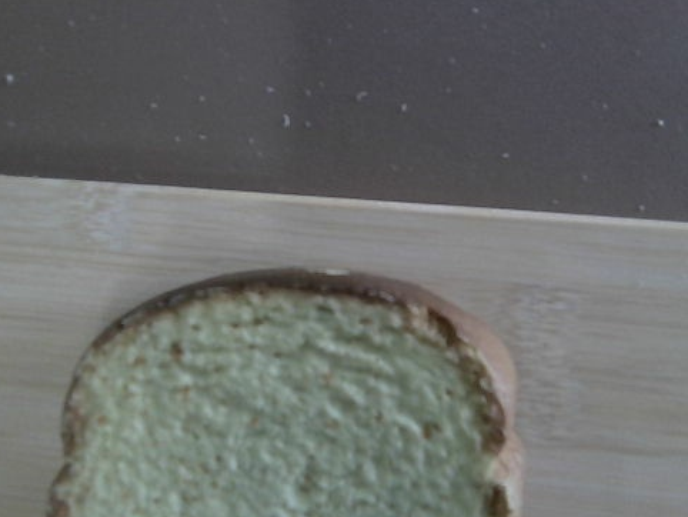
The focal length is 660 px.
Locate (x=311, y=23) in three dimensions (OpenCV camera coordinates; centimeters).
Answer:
(-0.8, -6.2, 17.7)

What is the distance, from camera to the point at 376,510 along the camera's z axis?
146 mm

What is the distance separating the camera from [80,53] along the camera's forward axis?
187 millimetres

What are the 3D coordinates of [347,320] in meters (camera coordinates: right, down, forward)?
(0.001, 0.013, 0.143)

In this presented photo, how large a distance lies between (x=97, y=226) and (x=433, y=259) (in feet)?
0.284

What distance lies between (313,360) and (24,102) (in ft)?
0.376

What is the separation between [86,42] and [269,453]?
122 mm

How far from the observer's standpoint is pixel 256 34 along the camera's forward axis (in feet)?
0.587

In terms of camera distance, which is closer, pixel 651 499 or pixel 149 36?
pixel 651 499

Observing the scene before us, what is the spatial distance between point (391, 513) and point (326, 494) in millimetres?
15

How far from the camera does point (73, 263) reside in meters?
0.175

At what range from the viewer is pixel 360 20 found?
17.5cm

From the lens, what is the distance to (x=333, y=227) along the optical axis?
16.4 cm

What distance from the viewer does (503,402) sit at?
142 mm

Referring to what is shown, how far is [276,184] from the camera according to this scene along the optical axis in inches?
7.08

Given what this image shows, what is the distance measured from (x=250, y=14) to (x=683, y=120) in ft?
0.378

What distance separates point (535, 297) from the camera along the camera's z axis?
0.157m

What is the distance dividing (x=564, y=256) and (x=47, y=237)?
0.131m

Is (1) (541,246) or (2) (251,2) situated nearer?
(1) (541,246)

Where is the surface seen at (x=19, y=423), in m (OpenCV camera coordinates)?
(-0.086, 0.044, 0.179)
